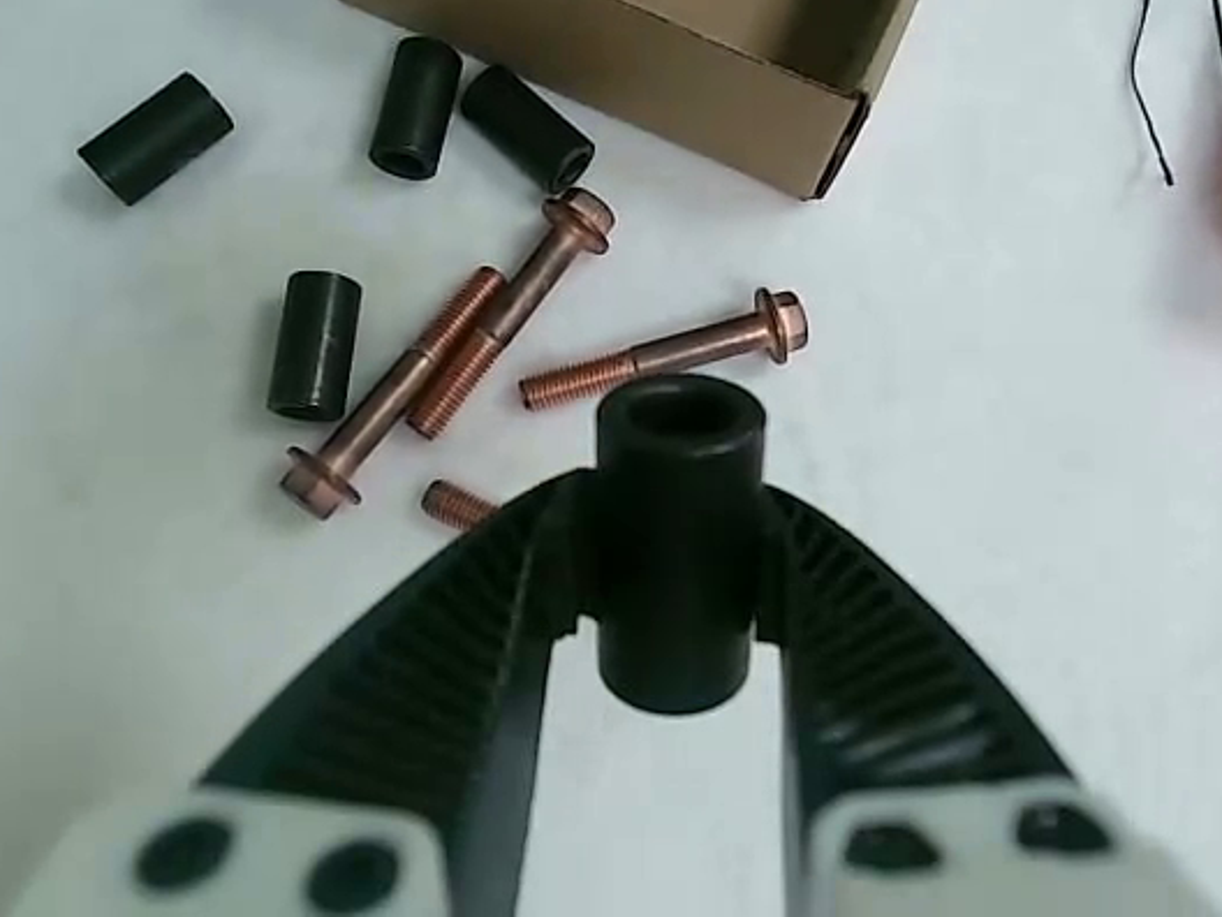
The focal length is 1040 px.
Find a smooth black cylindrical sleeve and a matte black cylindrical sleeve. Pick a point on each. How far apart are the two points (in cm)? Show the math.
Smooth black cylindrical sleeve: at (320, 313), depth ≈ 25.2 cm
Matte black cylindrical sleeve: at (140, 151), depth ≈ 25.8 cm
Gap across the image ≈ 6.2 cm
Depth gap = 25.8 - 25.2 = 0.6 cm
Total distance = √(gap across the image² + depth gap²) = √(6.2² + 0.6²) = 6.2 cm
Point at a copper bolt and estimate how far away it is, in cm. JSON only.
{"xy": [313, 482], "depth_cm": 23.8}
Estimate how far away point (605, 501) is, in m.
0.134
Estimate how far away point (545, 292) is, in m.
0.268
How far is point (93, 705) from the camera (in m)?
0.234
